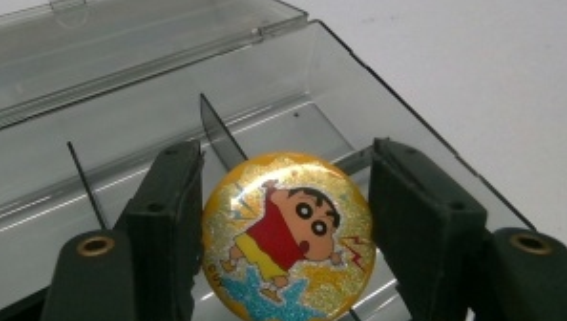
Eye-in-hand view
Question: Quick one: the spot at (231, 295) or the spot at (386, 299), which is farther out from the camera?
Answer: the spot at (386, 299)

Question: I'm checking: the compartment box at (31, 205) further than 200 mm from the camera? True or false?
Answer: false

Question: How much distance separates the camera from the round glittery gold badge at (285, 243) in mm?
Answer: roughly 90 mm

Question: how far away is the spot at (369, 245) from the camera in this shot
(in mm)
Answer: roughly 93 mm

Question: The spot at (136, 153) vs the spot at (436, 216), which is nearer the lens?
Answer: the spot at (436, 216)

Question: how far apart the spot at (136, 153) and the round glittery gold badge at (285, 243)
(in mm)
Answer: roughly 116 mm

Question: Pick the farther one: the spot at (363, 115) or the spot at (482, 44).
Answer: the spot at (482, 44)

